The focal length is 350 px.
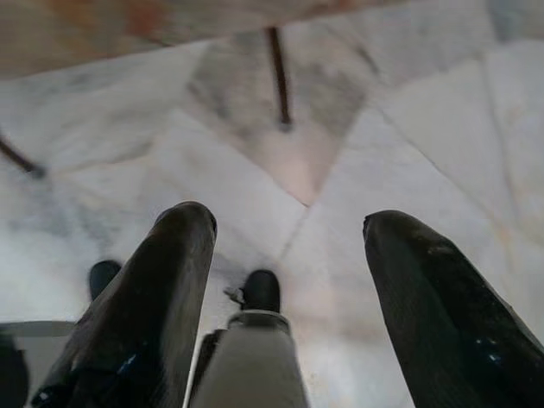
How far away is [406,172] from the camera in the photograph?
0.66 metres

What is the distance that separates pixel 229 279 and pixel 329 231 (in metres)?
0.21

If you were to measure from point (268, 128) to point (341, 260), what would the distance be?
0.28m

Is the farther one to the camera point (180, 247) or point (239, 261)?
point (239, 261)

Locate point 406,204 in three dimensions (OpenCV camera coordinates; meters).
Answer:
(0.255, 0.000, 0.658)

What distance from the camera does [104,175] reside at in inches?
25.71

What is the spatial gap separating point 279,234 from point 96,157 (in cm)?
37.6

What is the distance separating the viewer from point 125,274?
0.214 feet

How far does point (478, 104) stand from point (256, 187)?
18.54 inches

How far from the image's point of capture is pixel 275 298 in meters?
0.63

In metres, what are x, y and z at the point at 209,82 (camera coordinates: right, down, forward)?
(-0.119, -0.232, 0.659)

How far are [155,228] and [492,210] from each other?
737 millimetres

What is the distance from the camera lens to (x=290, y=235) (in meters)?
0.65

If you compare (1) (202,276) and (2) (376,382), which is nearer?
(1) (202,276)

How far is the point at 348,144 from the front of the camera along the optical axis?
0.66m

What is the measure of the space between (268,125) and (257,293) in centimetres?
31.1

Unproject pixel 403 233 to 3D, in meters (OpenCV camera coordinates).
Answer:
(0.031, 0.007, 0.080)

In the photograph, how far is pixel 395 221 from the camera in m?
0.09

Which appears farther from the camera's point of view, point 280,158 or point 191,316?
point 280,158

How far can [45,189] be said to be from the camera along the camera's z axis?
65.2cm

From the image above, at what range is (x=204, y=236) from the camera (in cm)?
9.2
